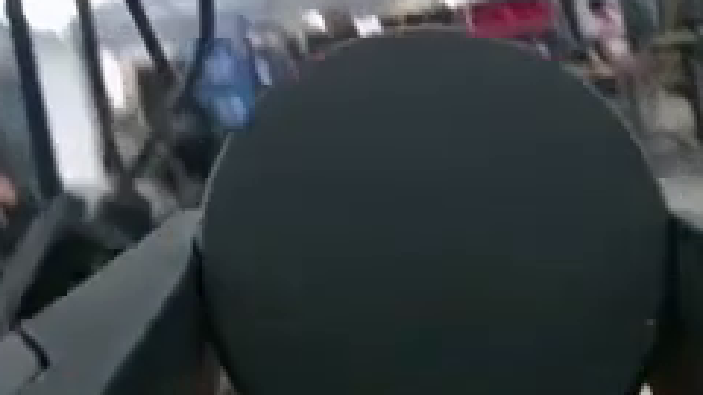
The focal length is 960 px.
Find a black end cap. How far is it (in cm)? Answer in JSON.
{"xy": [440, 258], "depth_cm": 9.2}
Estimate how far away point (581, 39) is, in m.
5.474
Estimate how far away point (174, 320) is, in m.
0.081
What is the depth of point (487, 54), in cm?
9.6
